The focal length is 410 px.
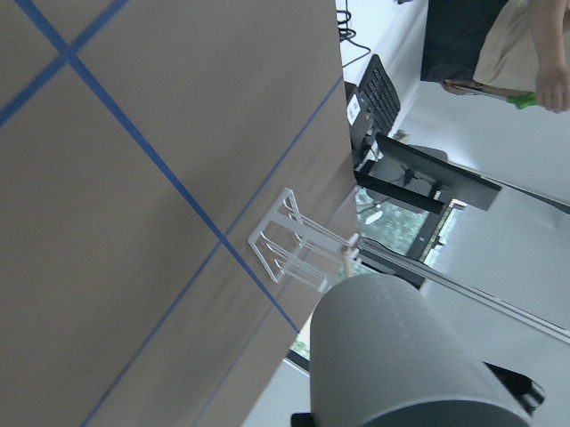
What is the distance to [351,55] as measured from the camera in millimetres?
1040

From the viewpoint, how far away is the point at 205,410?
94.6cm

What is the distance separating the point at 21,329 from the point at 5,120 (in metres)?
0.216

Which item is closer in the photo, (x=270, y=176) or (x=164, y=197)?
(x=164, y=197)

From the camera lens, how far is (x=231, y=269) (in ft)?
2.456

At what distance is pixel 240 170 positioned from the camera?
2.102 ft

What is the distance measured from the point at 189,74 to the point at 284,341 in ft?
3.112

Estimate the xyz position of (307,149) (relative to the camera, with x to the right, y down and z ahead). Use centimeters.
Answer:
(4.4, -13.1, 80.9)

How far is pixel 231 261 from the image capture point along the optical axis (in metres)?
0.735

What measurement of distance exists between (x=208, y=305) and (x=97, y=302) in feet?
0.869

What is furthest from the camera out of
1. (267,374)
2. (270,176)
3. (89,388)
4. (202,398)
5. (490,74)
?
(490,74)

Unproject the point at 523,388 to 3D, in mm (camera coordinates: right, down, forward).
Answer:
(235, 171, 407)

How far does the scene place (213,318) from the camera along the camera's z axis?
0.773 m

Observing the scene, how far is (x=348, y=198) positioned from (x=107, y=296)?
0.791 meters

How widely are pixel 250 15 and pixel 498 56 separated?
1.203 metres

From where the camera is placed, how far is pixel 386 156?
1.163 meters

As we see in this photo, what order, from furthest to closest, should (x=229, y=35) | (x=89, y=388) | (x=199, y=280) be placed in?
(x=199, y=280), (x=89, y=388), (x=229, y=35)

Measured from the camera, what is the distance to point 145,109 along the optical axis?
436 mm

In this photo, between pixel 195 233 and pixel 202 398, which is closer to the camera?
pixel 195 233

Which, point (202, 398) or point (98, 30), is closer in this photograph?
point (98, 30)

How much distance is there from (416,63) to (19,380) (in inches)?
59.60

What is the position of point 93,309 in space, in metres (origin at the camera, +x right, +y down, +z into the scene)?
(-0.228, 0.111, 0.492)

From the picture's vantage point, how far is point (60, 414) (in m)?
0.519
